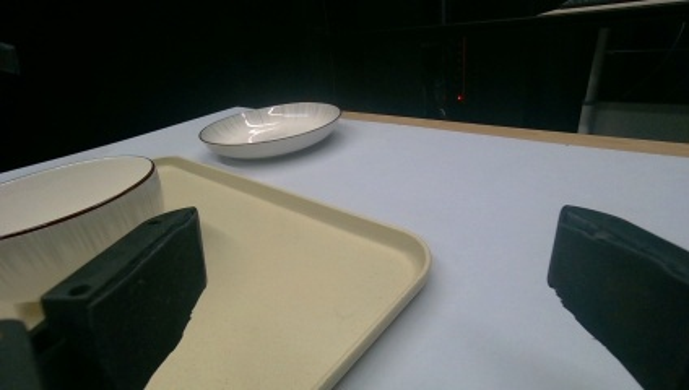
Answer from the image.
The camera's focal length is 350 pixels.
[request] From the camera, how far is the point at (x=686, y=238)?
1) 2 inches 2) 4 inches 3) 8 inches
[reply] 3
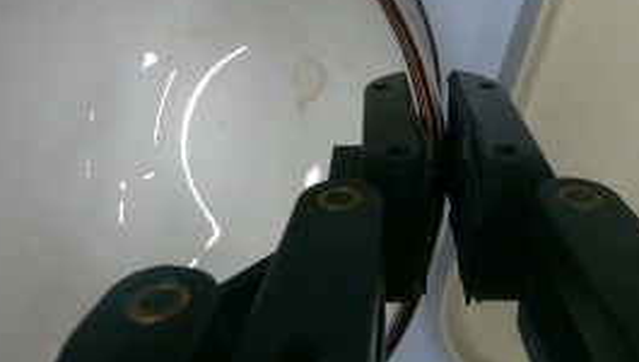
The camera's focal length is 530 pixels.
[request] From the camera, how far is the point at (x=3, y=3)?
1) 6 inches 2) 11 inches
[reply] 1
